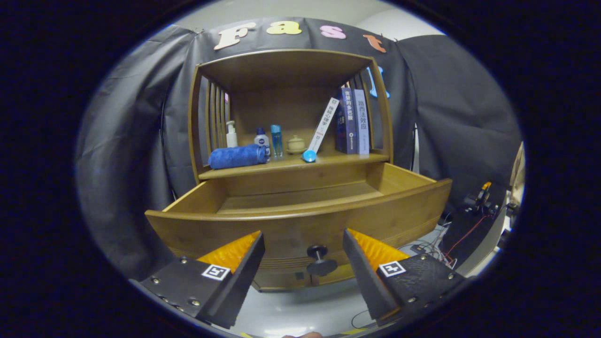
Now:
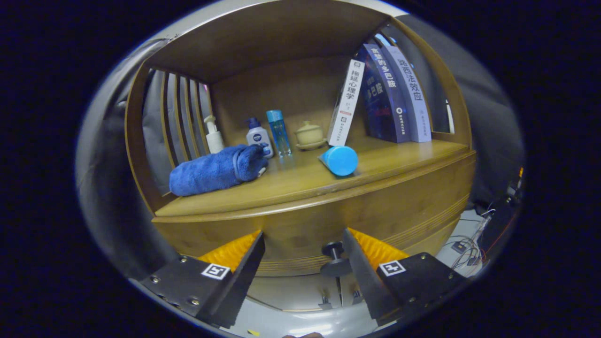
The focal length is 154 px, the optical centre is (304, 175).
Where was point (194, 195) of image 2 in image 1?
[225, 168]
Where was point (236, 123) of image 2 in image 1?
[245, 128]
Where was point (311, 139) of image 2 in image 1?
[296, 147]
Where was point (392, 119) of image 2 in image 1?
[346, 140]
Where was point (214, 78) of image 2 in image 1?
[235, 91]
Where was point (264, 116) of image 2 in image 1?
[268, 127]
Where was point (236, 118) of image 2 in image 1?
[246, 124]
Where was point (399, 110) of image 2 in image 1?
[351, 134]
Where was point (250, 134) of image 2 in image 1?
[256, 138]
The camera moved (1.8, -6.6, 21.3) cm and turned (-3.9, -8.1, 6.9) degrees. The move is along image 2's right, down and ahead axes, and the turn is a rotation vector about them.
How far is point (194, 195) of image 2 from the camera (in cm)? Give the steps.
In image 1: (225, 168)
Lens distortion: too large to triangulate
Depth by eye ≈ 20.5 cm
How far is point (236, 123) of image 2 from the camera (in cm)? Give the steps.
In image 1: (245, 128)
Lens distortion: too large to triangulate
Depth by eye ≈ 43.6 cm
